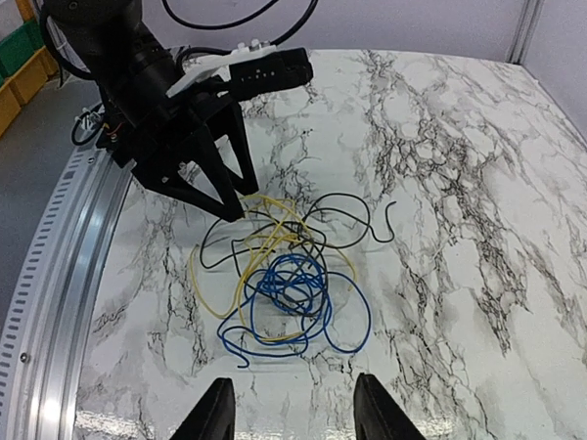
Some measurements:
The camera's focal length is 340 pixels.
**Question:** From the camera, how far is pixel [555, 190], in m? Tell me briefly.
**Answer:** Along the camera's viewing axis, pixel [555, 190] is 0.354 metres out.

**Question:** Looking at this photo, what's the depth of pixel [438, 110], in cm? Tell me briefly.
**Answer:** The z-distance from the camera to pixel [438, 110] is 44.7 centimetres.

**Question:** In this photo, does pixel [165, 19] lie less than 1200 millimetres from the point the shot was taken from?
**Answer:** Yes.

